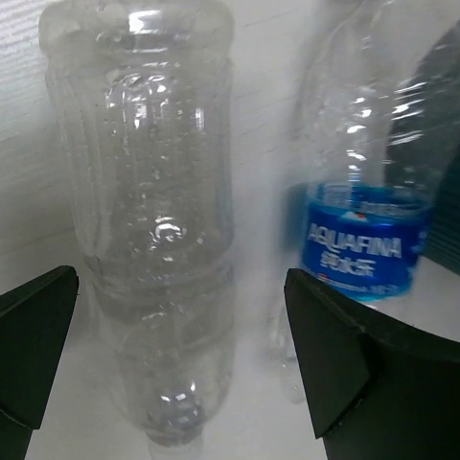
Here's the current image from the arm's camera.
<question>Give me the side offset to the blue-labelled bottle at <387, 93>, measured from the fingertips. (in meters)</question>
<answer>From here, 0.100 meters to the right.</answer>
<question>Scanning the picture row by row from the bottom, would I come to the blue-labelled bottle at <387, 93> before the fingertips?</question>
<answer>No.</answer>
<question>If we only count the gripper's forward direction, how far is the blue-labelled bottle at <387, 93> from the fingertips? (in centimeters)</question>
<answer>It's 8.7 centimeters.</answer>
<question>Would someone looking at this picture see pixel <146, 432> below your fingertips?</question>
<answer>Yes.</answer>
